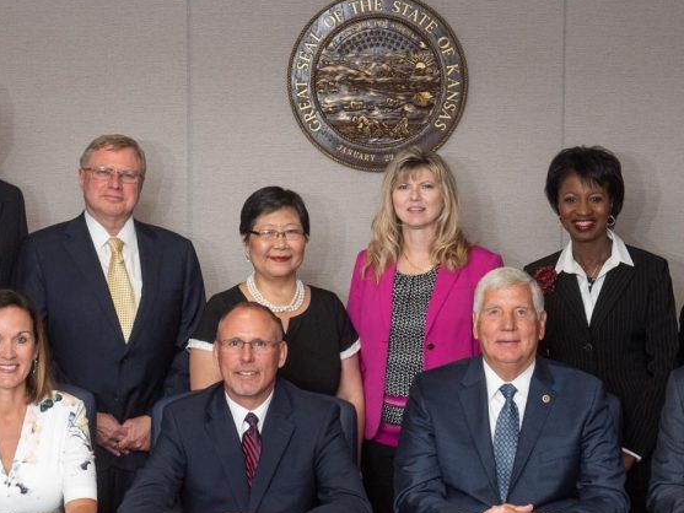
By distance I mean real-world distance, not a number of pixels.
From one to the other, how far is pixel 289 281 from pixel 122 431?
0.74 metres

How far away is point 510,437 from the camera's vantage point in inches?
136

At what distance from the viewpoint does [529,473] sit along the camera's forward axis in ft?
11.1

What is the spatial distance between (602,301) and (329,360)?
943 millimetres

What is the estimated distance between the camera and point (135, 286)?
4190 mm

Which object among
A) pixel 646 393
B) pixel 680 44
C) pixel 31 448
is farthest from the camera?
pixel 680 44

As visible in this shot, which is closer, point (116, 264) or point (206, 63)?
point (116, 264)

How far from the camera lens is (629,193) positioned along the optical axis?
5.23 metres

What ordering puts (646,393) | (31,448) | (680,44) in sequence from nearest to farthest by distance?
(31,448)
(646,393)
(680,44)

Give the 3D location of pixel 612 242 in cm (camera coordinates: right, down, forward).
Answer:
(94, -5, 421)

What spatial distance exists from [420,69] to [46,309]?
1.97 metres

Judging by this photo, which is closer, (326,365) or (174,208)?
(326,365)

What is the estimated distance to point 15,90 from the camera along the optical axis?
17.0 feet

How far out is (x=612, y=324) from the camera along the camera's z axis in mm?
4072

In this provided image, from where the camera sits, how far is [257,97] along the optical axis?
5248mm

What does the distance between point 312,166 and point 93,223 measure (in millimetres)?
1324

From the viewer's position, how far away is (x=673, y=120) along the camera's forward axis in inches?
205

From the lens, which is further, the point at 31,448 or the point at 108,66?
the point at 108,66

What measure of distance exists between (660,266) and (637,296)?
141 mm

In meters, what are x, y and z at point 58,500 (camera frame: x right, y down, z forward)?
(-0.78, 0.67, 3.38)

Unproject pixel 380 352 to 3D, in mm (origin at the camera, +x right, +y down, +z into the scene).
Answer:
(127, 320, 4059)

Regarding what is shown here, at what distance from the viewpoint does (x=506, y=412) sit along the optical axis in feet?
11.4

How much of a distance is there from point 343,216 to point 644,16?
5.07 ft
